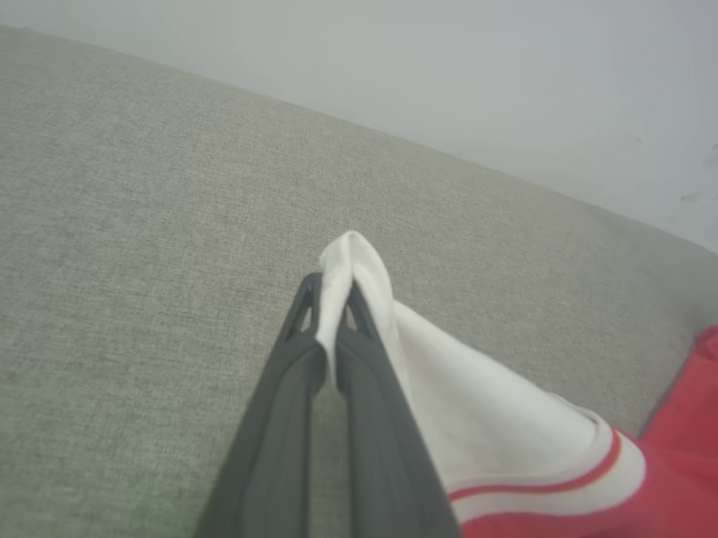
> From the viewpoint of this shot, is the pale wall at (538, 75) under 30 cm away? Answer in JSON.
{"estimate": false}
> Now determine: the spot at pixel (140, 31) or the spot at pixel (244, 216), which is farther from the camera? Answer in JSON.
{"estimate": "spot at pixel (140, 31)"}
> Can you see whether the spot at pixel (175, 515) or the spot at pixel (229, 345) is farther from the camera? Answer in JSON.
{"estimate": "spot at pixel (229, 345)"}
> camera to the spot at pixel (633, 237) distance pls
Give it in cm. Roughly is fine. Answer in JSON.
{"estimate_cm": 42}
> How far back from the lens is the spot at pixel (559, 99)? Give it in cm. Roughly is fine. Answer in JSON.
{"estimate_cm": 55}
